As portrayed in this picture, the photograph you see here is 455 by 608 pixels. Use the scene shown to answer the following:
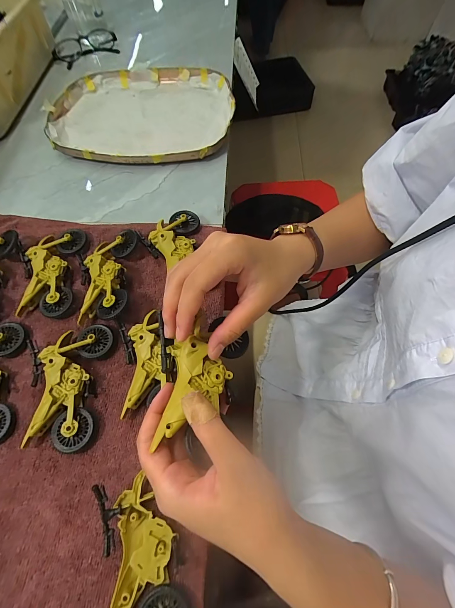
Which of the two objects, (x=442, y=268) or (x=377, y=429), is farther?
(x=377, y=429)

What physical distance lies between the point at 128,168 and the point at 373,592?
51.6cm

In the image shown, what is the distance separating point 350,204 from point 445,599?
0.337 meters

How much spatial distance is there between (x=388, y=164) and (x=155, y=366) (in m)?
0.288

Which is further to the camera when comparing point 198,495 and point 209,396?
point 209,396

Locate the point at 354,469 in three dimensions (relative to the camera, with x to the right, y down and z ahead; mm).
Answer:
(141, 182, 316)

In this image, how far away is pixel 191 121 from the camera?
0.477 m

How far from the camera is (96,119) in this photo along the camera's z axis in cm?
47.6

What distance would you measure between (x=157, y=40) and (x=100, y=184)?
484 mm

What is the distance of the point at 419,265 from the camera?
0.226 meters

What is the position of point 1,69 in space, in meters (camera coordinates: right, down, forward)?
(-0.349, -0.361, 0.441)

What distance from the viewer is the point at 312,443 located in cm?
36.8

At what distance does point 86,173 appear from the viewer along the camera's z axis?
43.2 cm

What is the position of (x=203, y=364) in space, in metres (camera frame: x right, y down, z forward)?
(-0.018, 0.046, 0.218)

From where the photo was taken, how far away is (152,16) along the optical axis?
0.632 meters

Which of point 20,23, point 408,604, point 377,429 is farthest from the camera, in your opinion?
point 20,23

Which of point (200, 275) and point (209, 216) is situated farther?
point (209, 216)

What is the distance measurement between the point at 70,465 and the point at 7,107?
548 millimetres

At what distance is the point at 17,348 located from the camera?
0.967 feet

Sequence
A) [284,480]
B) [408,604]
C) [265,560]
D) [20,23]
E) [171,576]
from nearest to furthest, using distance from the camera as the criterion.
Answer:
[265,560]
[408,604]
[171,576]
[284,480]
[20,23]

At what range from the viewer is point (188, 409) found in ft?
0.605

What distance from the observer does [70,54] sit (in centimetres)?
56.3

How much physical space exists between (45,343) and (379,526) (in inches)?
15.98
